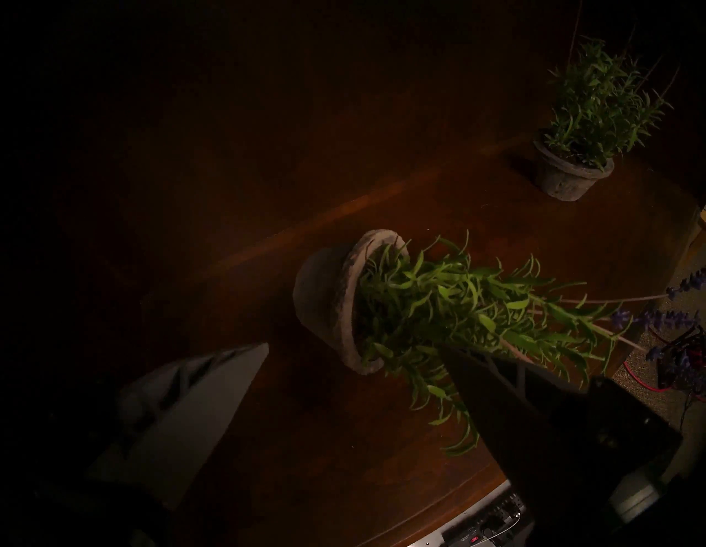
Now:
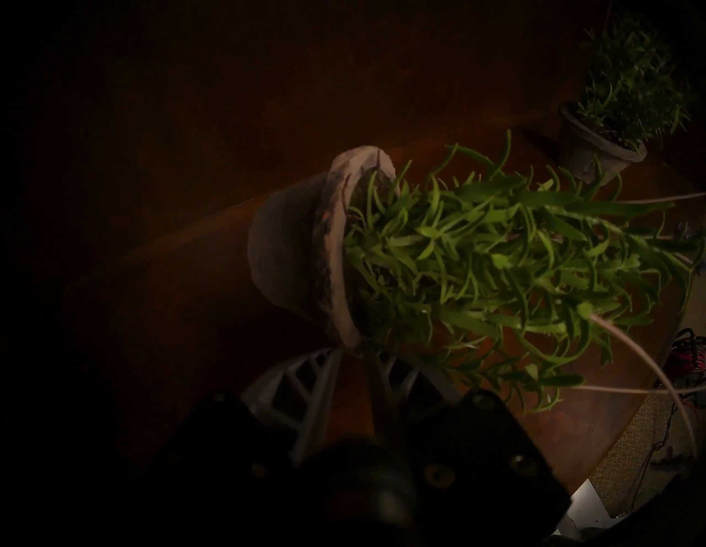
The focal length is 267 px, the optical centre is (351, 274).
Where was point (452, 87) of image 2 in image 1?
[441, 131]
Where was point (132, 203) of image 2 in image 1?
[204, 234]
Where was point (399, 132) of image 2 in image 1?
[400, 170]
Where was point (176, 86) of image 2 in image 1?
[238, 154]
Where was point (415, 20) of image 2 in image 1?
[406, 87]
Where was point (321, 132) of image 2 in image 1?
[339, 177]
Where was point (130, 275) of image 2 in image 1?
[201, 286]
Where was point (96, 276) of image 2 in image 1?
[171, 288]
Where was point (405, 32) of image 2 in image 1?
[398, 98]
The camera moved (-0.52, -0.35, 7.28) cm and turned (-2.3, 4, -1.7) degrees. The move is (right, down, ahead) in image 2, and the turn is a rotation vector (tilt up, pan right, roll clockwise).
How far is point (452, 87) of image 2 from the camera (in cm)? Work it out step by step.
Same point in image 1: (441, 131)
Lens distortion: too large to triangulate
Depth ≈ 22.9 cm
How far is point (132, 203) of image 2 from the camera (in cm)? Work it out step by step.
Same point in image 1: (204, 234)
Lens distortion: too large to triangulate
Depth ≈ 17.0 cm
